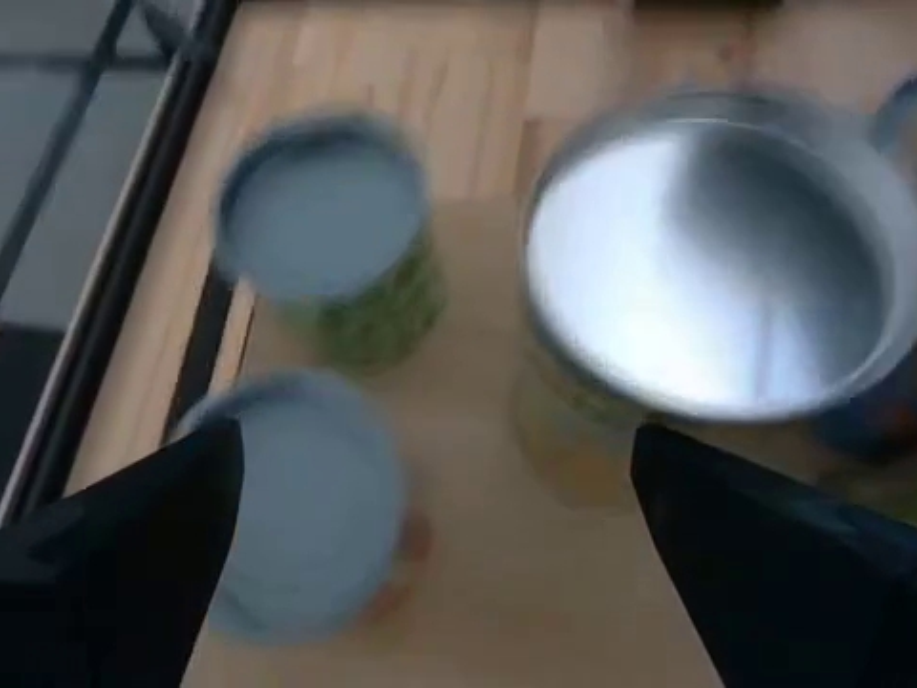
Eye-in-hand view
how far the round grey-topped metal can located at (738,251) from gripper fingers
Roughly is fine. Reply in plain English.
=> Around 7cm, I'd say.
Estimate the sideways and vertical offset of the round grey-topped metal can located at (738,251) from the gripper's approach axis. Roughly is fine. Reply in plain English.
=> You'd move 6cm right and 3cm up.
